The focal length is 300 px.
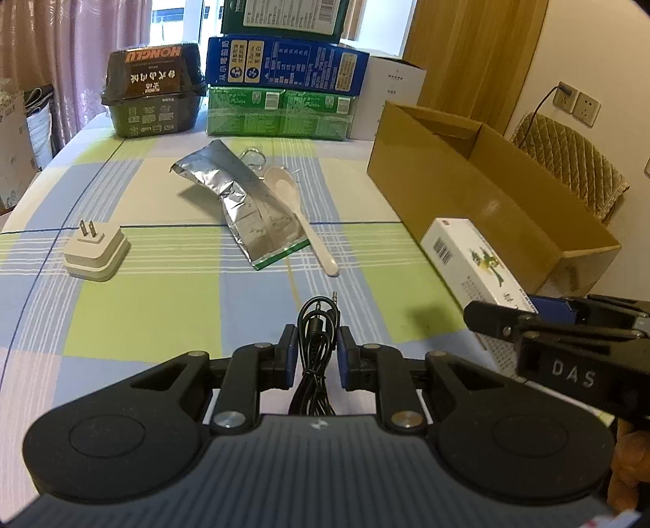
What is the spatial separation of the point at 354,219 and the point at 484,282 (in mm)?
236

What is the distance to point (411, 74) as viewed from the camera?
0.51 meters

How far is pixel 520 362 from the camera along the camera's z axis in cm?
10.5

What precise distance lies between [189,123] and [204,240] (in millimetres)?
324

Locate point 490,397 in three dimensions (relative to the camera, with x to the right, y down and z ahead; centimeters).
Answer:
(4.3, 3.5, 6.2)

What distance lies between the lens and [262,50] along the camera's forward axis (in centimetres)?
41.4

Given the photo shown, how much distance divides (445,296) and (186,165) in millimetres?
327

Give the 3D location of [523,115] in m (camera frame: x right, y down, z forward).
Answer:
(0.663, -0.467, 0.738)

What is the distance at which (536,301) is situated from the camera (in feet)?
0.54

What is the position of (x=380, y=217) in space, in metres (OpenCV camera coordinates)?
(0.082, -0.057, 0.404)

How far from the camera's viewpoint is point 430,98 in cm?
74.0

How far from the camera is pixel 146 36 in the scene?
0.96 meters

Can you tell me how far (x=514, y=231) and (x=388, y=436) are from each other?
0.24m

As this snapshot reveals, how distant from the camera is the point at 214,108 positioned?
18.14 inches

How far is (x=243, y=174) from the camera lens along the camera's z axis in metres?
0.33

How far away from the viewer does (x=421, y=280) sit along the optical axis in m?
0.33

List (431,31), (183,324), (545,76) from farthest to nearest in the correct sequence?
(545,76)
(431,31)
(183,324)

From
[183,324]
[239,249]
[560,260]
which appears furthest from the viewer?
[239,249]

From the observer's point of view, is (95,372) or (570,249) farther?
(570,249)

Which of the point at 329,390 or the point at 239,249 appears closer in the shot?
the point at 329,390

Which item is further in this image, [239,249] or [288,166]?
[288,166]

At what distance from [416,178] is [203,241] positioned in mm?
264
